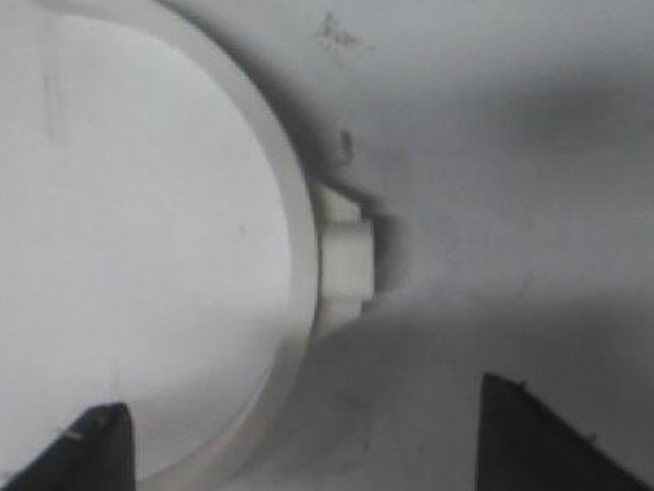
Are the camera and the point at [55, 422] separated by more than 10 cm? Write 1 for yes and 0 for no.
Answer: 1
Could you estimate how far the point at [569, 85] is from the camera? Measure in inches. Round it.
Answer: Close to 7 in.
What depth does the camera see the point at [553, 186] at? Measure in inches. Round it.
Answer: It's about 7 in away.
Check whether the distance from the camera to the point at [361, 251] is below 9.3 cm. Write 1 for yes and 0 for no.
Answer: 0
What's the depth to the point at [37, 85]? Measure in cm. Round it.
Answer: 18 cm, roughly.
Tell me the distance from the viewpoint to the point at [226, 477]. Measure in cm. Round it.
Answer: Looks like 19 cm.
